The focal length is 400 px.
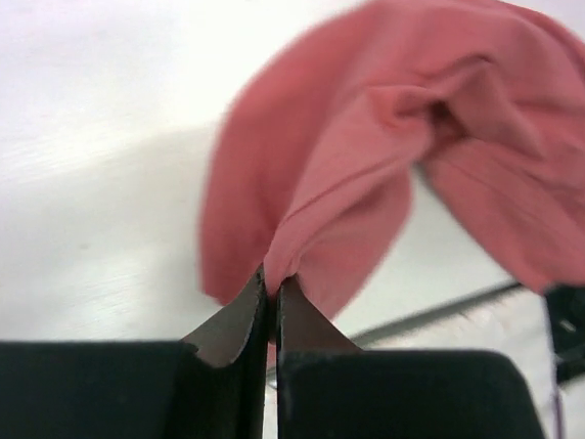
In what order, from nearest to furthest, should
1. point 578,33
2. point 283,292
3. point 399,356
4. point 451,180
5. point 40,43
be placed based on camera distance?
point 399,356 < point 283,292 < point 40,43 < point 451,180 < point 578,33

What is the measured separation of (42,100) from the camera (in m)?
0.311

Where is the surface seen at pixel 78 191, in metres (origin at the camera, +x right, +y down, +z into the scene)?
(-0.173, -0.022, 0.321)

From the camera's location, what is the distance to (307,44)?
336 millimetres

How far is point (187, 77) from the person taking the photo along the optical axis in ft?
1.084

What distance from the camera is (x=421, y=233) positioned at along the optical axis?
1.250ft

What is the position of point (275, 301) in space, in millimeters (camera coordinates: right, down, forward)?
(-5, 24, 117)

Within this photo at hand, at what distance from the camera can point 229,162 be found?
0.330 meters

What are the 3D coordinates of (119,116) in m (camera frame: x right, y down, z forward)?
(-0.140, -0.083, 0.323)

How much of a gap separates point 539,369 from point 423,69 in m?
0.342

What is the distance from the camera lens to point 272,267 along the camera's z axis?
0.448 feet

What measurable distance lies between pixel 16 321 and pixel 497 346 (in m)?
0.444

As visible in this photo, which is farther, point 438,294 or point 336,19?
point 438,294

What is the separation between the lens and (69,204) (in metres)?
0.321

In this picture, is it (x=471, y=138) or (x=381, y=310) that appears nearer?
(x=471, y=138)

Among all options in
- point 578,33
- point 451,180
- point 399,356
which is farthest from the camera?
point 578,33

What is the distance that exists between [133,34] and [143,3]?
26 millimetres

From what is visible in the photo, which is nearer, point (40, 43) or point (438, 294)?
point (40, 43)

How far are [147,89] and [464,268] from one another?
335 mm

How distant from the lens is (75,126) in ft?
1.041

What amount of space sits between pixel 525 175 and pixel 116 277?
36.6cm

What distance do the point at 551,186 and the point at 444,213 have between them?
0.308 ft

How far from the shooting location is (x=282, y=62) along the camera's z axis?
335mm
